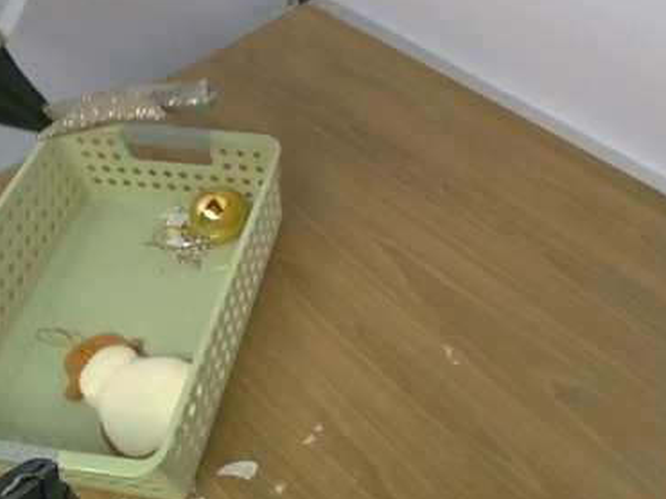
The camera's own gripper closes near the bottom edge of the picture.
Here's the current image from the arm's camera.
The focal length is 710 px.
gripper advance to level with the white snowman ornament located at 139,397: 32.7 cm.
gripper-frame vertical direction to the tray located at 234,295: Down.
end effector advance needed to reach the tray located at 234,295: 36.8 cm.
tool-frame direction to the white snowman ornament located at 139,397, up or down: Down.
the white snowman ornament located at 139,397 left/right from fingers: 16.4 cm to the left.
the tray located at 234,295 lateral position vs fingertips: 9.8 cm to the left.
